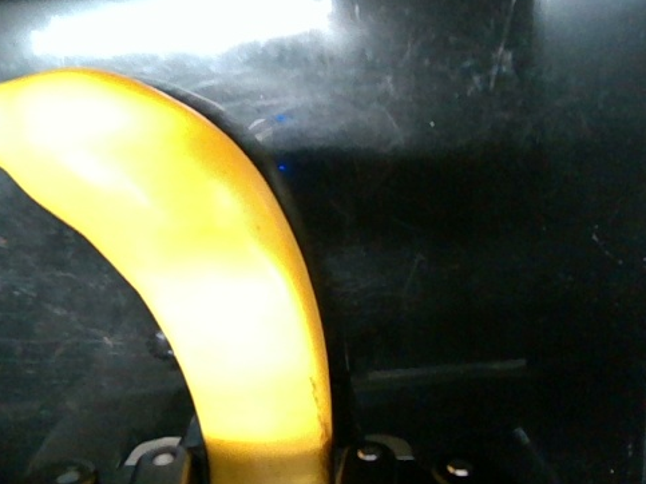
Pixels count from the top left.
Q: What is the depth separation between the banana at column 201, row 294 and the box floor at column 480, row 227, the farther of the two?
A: Roughly 4.5 centimeters farther from the camera.
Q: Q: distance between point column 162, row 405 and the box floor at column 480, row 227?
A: About 11.0 centimeters, straight-line.
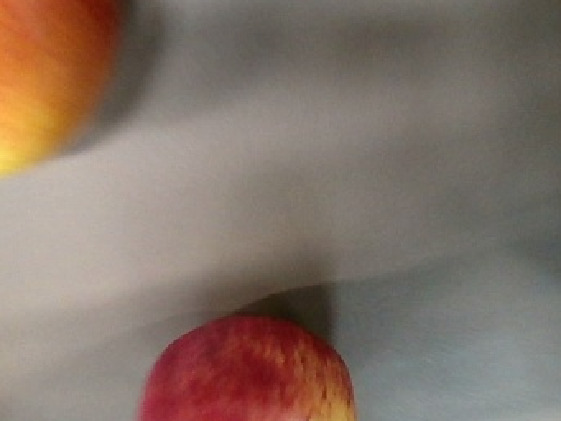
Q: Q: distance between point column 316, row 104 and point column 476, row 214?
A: About 5.8 centimeters, straight-line.
